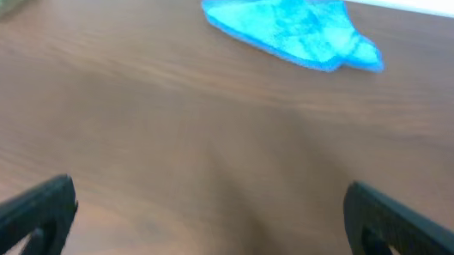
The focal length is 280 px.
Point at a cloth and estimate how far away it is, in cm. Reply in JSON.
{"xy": [297, 26], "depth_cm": 43.9}
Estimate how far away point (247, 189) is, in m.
0.285
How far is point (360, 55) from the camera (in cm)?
42.1
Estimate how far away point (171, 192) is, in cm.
27.8
